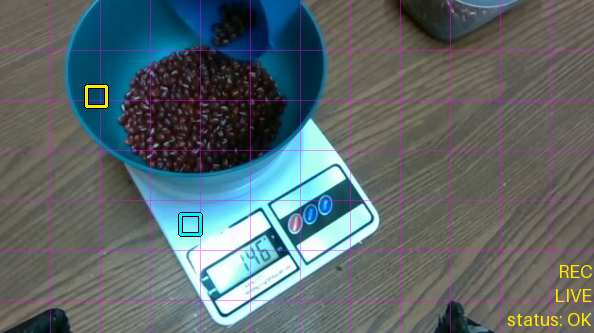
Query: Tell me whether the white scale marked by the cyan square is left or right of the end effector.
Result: left
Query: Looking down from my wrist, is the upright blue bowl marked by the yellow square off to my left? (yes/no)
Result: yes
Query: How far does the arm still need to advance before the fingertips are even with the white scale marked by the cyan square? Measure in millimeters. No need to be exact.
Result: ~183 millimetres
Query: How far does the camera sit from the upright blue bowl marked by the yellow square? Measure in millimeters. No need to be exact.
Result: ~265 millimetres
